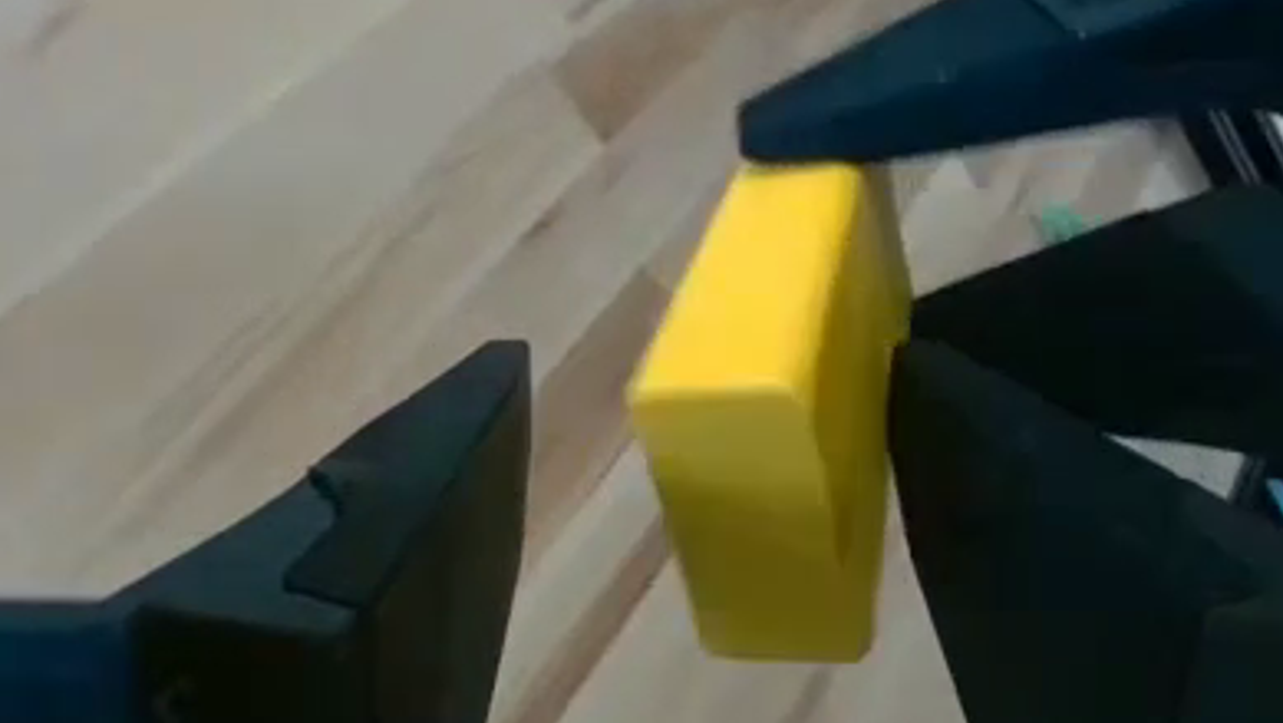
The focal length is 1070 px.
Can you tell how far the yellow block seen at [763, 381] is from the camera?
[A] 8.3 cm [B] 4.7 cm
A

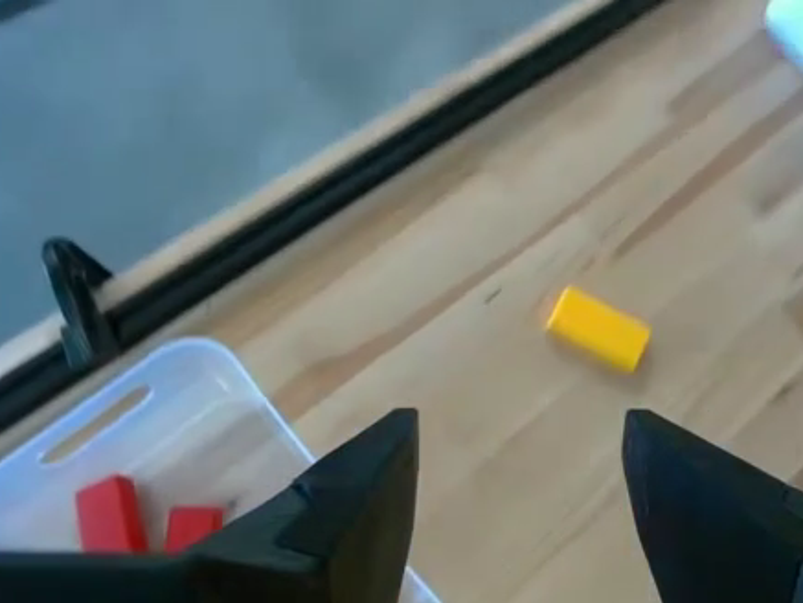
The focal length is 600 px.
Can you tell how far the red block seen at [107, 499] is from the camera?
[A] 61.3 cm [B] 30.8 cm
B

